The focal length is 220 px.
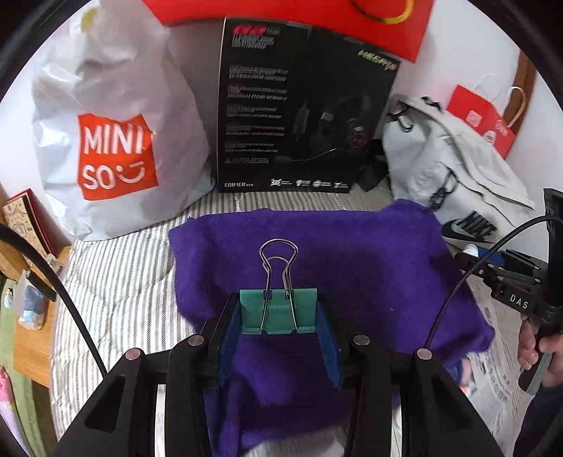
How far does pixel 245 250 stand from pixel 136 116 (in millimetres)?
166

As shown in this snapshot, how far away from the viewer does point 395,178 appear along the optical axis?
322mm

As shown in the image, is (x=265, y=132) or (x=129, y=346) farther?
(x=265, y=132)

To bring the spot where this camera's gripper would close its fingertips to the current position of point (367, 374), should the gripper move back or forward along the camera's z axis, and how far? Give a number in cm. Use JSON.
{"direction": "back", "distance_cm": 7.5}

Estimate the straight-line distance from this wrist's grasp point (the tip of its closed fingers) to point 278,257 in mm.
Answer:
98

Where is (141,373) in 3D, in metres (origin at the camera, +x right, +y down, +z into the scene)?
(-0.048, 0.045, 0.054)

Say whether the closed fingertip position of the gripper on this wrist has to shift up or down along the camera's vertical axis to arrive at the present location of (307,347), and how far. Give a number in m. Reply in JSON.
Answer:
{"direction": "down", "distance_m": 0.059}

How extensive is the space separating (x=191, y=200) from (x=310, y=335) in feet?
0.707

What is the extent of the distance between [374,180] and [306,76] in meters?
0.238

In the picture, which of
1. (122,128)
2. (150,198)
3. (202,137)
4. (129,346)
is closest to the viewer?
(122,128)

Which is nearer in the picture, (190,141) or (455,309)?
(190,141)

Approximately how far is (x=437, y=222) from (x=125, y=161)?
394mm

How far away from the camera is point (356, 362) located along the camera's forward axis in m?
0.065

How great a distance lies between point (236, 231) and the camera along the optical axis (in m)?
0.223

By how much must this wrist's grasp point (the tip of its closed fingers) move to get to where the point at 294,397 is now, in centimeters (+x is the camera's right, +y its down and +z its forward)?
(1.4, 9.5, 1.8)

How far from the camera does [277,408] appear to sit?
0.140 meters

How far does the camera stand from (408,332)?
0.198m

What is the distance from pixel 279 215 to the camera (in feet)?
0.763

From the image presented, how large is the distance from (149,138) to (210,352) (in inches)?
6.03

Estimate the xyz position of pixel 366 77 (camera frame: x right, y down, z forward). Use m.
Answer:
(0.103, -0.195, 0.181)

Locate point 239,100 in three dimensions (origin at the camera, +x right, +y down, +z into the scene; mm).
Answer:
(-41, -154, 192)

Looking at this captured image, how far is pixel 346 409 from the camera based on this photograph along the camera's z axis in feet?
0.468

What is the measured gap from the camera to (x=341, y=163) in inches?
11.37

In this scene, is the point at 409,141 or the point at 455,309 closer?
the point at 455,309

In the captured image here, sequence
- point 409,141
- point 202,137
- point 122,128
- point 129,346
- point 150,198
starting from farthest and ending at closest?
point 409,141
point 202,137
point 150,198
point 129,346
point 122,128

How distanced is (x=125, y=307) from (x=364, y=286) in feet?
0.857

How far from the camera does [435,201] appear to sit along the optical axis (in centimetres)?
25.4
